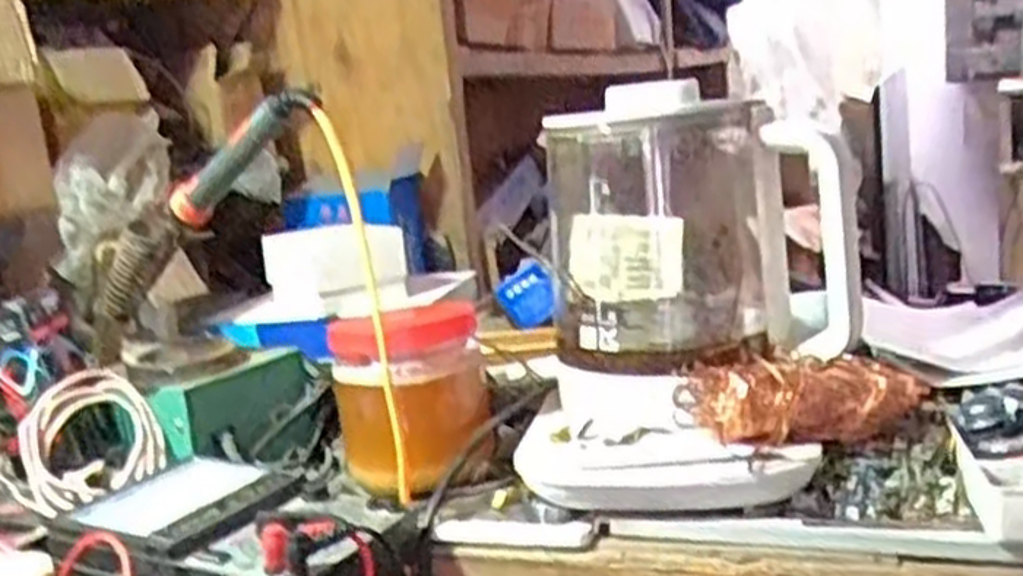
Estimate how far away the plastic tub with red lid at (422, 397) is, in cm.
66.0
